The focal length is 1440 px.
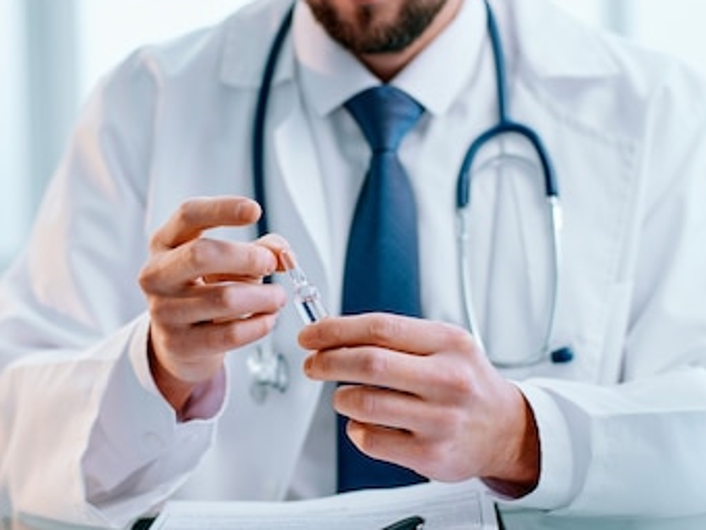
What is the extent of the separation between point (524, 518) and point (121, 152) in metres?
0.86

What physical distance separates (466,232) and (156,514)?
0.65 meters

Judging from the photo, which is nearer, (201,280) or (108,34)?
(201,280)

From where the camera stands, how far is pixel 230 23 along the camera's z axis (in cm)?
214

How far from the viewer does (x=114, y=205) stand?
2034mm

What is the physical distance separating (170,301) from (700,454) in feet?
1.93

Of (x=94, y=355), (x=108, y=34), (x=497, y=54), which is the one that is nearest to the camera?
(x=94, y=355)

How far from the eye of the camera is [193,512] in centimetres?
144

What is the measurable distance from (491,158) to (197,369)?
603 millimetres

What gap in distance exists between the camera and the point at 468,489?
1497 millimetres

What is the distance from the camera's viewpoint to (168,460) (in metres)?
1.70

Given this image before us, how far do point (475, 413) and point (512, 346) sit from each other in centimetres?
46

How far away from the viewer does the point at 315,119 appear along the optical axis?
2.00 meters

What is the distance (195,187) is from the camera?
6.62 feet

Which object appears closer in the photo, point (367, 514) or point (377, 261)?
point (367, 514)

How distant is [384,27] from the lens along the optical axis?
75.8 inches

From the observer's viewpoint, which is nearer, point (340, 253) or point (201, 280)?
point (201, 280)

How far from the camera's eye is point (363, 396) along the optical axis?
1378mm

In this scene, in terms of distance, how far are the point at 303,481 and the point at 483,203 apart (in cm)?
44

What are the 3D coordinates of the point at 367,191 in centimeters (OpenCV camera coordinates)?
(2, -10, 190)

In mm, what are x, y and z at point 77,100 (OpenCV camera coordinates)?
(-783, -468, 4067)

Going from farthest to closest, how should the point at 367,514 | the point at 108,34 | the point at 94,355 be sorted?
the point at 108,34 → the point at 94,355 → the point at 367,514

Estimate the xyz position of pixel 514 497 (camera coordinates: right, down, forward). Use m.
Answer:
(0.17, 0.25, 1.54)
